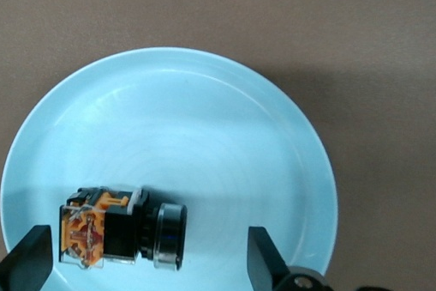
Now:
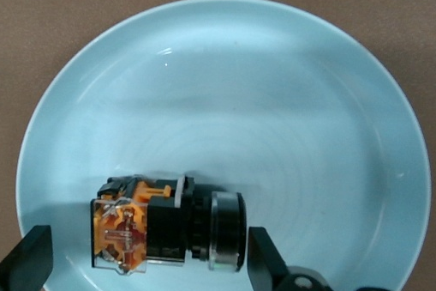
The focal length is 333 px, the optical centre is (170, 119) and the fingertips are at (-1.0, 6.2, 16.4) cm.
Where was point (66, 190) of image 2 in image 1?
[43, 197]
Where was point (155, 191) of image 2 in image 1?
[114, 201]
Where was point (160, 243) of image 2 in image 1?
[114, 244]
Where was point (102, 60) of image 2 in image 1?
[77, 91]
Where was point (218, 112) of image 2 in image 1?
[171, 137]
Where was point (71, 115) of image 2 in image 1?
[49, 134]
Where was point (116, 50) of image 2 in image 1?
[88, 84]
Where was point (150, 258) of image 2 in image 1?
[106, 256]
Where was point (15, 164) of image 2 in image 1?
[1, 173]
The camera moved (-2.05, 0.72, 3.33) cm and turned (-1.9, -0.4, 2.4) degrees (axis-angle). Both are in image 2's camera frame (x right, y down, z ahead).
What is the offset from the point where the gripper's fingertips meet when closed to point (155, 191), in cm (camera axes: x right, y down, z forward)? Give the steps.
Match in image 1: (114, 201)
Lens distortion: small
Without the rotation = (114, 201) rotated by (1.9, 0.4, -2.4) degrees = (120, 191)
Shift in x = 120 - 155 = -35 px
Pixels from centre = 120 - 170 = -50 px
Depth = (focal length * move right - pixels from centre * move ahead) / shift = (333 * (-2.05) - (-50) * 3.33) / (-35) = (-682.65 - (-166.5)) / (-35) = -516.15 / (-35) = 14.7 cm
Right of the camera = (x - centre x) * depth / focal length = (155 - 170) * 14.7 / 333 = -0.7 cm
Down from the camera = (y - centre y) * depth / focal length = (191 - 119) * 14.7 / 333 = 3.2 cm
Offset = (right, down, depth) - fingertips = (-0.7, 3.2, 14.7) - (-1.0, 6.2, 16.4) = (0.3, -3.0, -1.7) cm
If I closed now, would that point be between the fingertips? no
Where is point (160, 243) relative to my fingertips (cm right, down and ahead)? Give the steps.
Match in image 1: (114, 244)
Lens distortion: small
Without the rotation = (114, 244) rotated by (1.9, 0.4, -2.4) degrees = (122, 234)
Shift in x = 122 - 160 = -38 px
Pixels from centre = 122 - 170 = -48 px
Depth = (focal length * move right - pixels from centre * move ahead) / shift = (333 * (-2.05) - (-48) * 3.33) / (-38) = (-682.65 - (-159.84)) / (-38) = -522.81 / (-38) = 13.8 cm
Right of the camera = (x - centre x) * depth / focal length = (160 - 170) * 13.8 / 333 = -0.4 cm
Down from the camera = (y - centre y) * depth / focal length = (243 - 119) * 13.8 / 333 = 5.1 cm
Offset = (right, down, depth) - fingertips = (-0.4, 5.1, 13.8) - (-1.0, 6.2, 16.4) = (0.6, -1.1, -2.6) cm
If I closed now, would that point be between the fingertips? maybe
